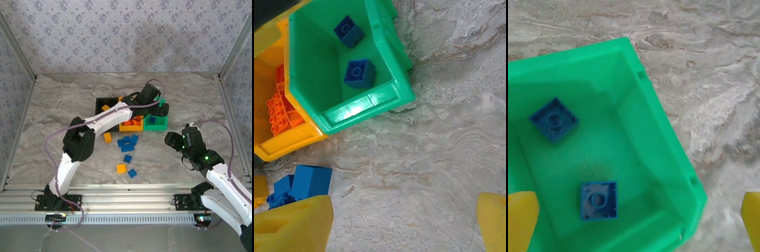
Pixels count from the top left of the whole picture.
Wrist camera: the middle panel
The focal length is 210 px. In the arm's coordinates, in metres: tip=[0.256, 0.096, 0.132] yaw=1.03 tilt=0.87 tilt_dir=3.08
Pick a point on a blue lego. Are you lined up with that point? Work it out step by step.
Blue lego: pixel (309, 181)
Going straight down, the gripper lands at: (463, 195)
Offset right in the picture ≈ -0.173 m
Offset up in the picture ≈ 0.018 m
Picture right, in the arm's axes = (cos(yaw), sin(yaw)) = (cos(1.03), sin(1.03)) = (0.515, 0.857)
Picture up, in the arm's axes = (-sin(yaw), cos(yaw)) = (-0.857, 0.515)
Move = offset right * picture right + offset up * picture up = -0.173 * (0.515, 0.857) + 0.018 * (-0.857, 0.515) = (-0.105, -0.139) m
Goal = tip + move = (0.256, 0.096) + (-0.105, -0.139) = (0.151, -0.043) m
Distance to move = sqrt((-0.105)^2 + (-0.139)^2) = 0.174 m
Lined up (within 0.02 m)? 0.174 >= 0.02, so no
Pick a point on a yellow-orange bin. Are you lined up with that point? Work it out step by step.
Yellow-orange bin: pixel (265, 149)
Going straight down, the gripper lands at: (463, 195)
Offset right in the picture ≈ -0.253 m
Offset up in the picture ≈ 0.062 m
Picture right, in the arm's axes = (cos(yaw), sin(yaw)) = (cos(1.03), sin(1.03)) = (0.515, 0.857)
Picture up, in the arm's axes = (-sin(yaw), cos(yaw)) = (-0.857, 0.515)
Move = offset right * picture right + offset up * picture up = -0.253 * (0.515, 0.857) + 0.062 * (-0.857, 0.515) = (-0.183, -0.185) m
Goal = tip + move = (0.256, 0.096) + (-0.183, -0.185) = (0.073, -0.089) m
Distance to move = sqrt((-0.183)^2 + (-0.185)^2) = 0.260 m
Lined up (within 0.02 m)? 0.260 >= 0.02, so no
